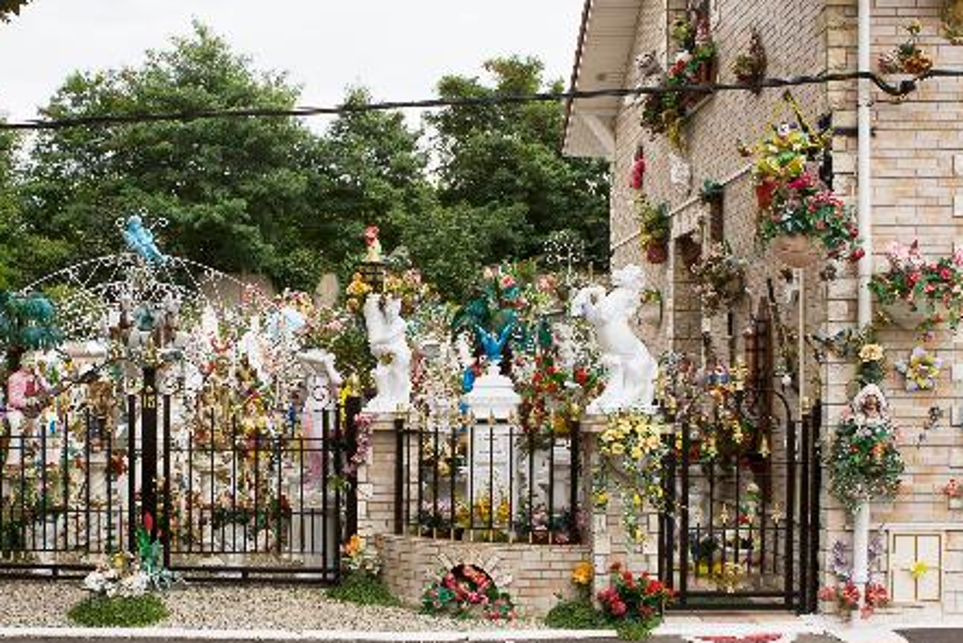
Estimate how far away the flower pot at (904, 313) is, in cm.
917.2
